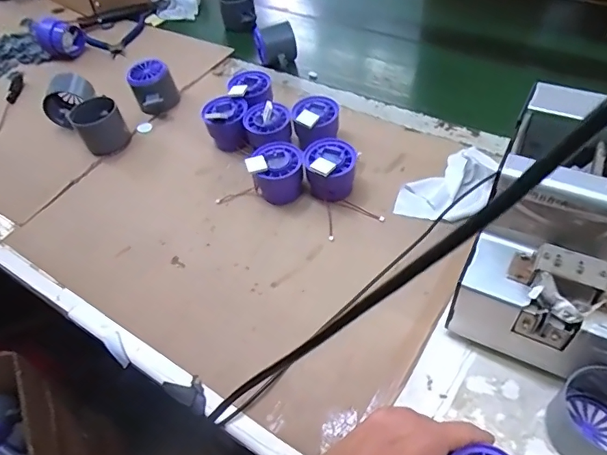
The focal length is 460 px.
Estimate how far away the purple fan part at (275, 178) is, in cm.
51.3
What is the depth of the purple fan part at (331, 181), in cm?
50.5
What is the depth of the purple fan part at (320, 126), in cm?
55.8
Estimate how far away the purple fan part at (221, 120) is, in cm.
57.4
